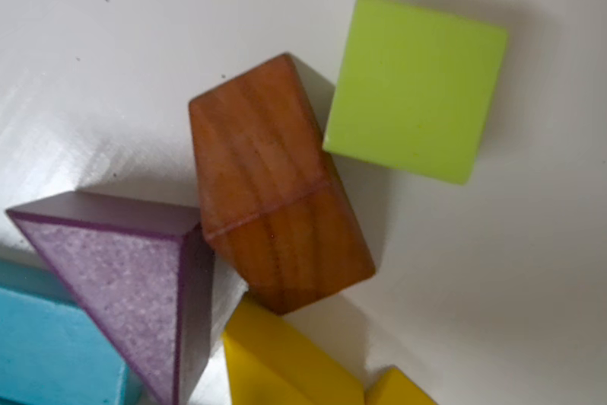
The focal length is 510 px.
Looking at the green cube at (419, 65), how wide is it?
Around 1.2 inches

